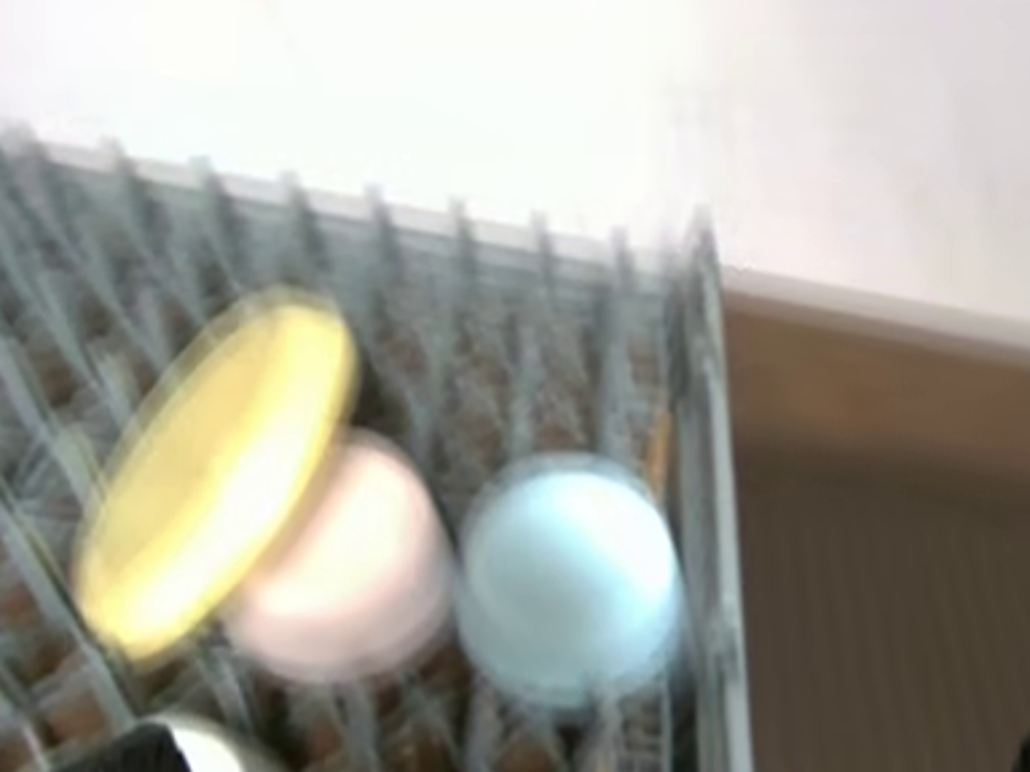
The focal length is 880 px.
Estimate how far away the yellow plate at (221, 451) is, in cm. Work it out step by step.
True size ≈ 17.4 cm
Opposite edges: (99, 637), (324, 301)
Size in pixels = √((324 − 99)² + (637 − 301)²) = 404 px
Depth = focal length × true size / size in pixels = 880 × 17.4 / 404 = 37.9 cm
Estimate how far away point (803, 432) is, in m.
0.624
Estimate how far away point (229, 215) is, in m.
0.612
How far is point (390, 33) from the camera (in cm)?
56.8
